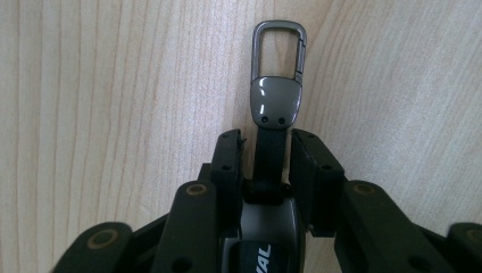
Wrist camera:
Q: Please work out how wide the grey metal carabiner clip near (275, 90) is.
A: 2 cm.
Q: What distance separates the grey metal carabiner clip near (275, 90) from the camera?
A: 9 cm.
